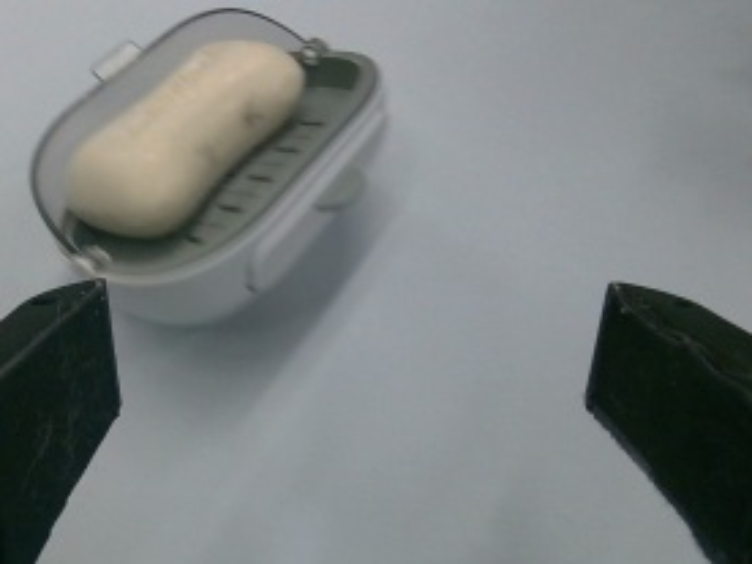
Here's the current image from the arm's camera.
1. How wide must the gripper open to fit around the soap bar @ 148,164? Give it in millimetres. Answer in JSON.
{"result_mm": 34}
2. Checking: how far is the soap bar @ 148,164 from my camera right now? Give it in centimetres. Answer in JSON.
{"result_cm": 17.5}
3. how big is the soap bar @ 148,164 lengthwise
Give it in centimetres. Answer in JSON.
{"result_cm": 8.5}
